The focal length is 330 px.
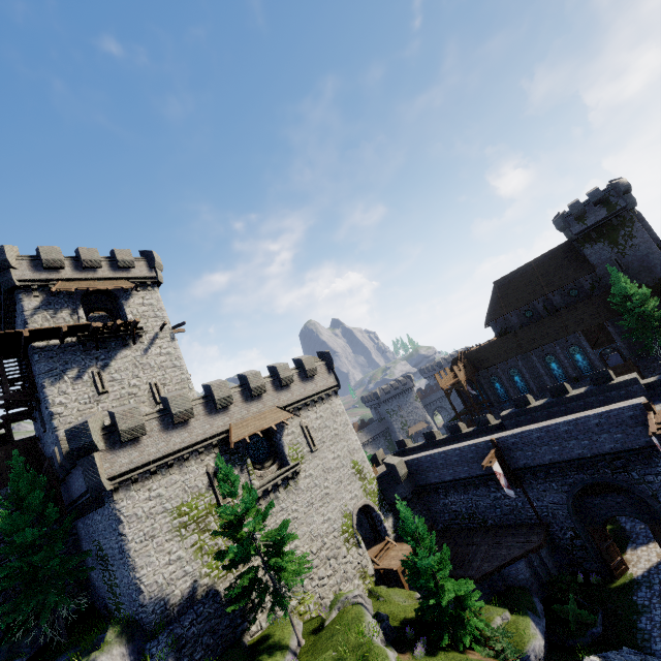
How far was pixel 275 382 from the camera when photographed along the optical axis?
2780 centimetres

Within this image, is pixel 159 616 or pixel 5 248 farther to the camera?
pixel 5 248

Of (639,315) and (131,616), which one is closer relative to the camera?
(131,616)

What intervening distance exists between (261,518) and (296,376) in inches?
515

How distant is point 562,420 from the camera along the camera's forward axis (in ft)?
76.4

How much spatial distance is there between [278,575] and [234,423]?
32.1 feet

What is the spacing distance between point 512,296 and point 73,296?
53.6 m

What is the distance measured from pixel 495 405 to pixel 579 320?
53.6ft

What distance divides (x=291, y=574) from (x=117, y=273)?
88.4ft

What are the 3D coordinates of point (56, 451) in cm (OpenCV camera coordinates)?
(-1716, 760, 2069)

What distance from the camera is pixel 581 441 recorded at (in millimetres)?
22625

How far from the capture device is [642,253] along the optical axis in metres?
39.6

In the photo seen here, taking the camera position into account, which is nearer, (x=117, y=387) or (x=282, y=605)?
(x=282, y=605)

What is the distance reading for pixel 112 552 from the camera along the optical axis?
18.7 m

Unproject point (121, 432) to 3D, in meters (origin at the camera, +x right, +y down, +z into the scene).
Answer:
(-11.95, 5.81, 18.89)

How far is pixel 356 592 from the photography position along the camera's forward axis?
20.1 metres

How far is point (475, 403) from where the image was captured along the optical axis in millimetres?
49250

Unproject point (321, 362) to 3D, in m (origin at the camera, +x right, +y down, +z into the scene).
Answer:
(-0.86, 3.09, 32.38)

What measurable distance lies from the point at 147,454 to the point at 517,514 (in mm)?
27842

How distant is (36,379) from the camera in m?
23.2

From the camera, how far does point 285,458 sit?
25672 millimetres

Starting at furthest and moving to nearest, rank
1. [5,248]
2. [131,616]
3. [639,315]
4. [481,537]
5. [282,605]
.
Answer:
1. [639,315]
2. [481,537]
3. [5,248]
4. [131,616]
5. [282,605]

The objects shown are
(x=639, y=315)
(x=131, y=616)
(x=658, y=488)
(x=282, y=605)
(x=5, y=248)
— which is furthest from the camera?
(x=639, y=315)
